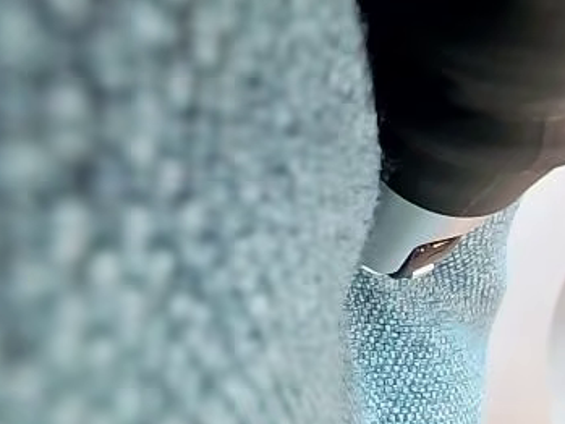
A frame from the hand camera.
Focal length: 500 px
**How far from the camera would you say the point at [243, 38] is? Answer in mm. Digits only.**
68

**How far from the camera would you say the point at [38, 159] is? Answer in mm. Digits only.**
57

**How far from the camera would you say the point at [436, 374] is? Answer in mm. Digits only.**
113

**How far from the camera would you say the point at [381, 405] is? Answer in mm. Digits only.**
113

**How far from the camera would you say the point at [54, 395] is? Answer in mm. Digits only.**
59

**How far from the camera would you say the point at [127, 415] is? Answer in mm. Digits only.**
63

